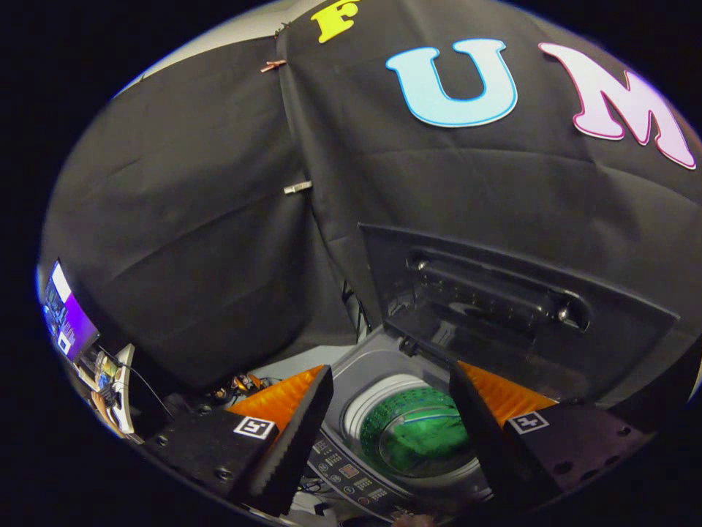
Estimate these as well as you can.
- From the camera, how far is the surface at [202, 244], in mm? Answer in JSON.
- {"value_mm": 724}
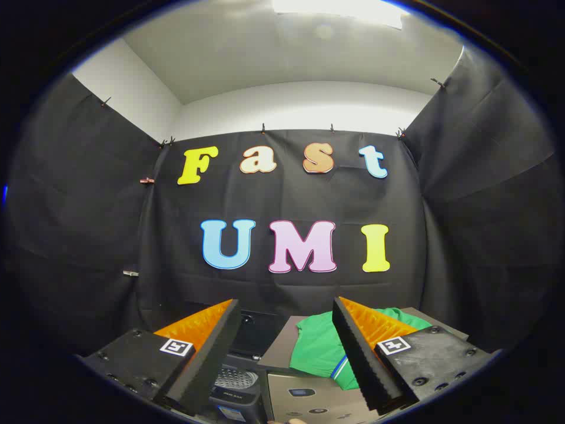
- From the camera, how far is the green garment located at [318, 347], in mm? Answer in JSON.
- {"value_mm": 269}
